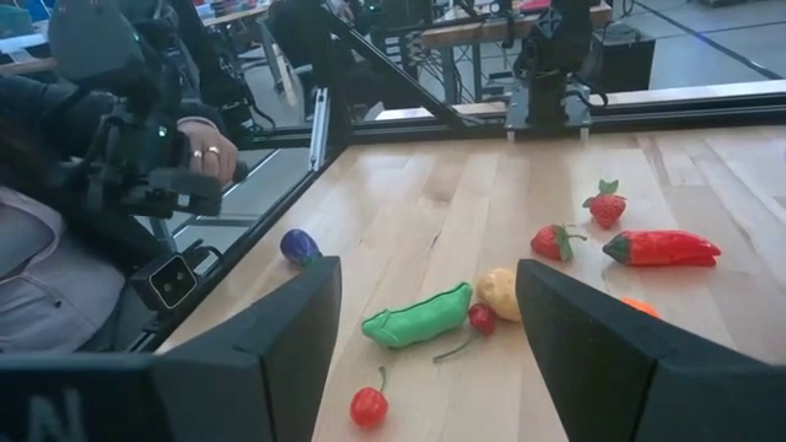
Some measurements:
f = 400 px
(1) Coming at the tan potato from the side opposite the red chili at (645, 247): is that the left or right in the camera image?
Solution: left
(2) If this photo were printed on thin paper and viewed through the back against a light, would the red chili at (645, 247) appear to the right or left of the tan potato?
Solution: left
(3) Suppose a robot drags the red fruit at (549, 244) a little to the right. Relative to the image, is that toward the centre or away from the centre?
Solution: away from the centre
